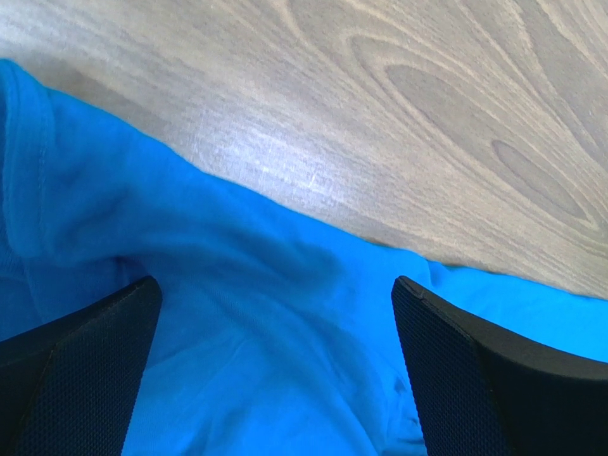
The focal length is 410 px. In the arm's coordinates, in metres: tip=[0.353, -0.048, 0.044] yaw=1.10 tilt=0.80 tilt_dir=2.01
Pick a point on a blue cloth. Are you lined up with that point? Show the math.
Blue cloth: at (48, 206)
Spot straight below the gripper: (249, 268)
Offset right in the image ≈ -0.066 m
Offset up in the image ≈ 0.033 m
Image right, in the arm's axes = (cos(yaw), sin(yaw)) = (cos(1.10), sin(1.10)) = (0.454, 0.891)
Image up, in the arm's axes = (-sin(yaw), cos(yaw)) = (-0.891, 0.454)
Move = offset right × image right + offset up × image up = -0.066 × (0.454, 0.891) + 0.033 × (-0.891, 0.454) = (-0.059, -0.044) m
Goal = tip + move = (0.353, -0.048) + (-0.059, -0.044) = (0.294, -0.092) m
Distance to move = √((-0.059)² + (-0.044)²) = 0.074 m
Lined up (within 0.02 m)? 0.074 ≥ 0.02, so no
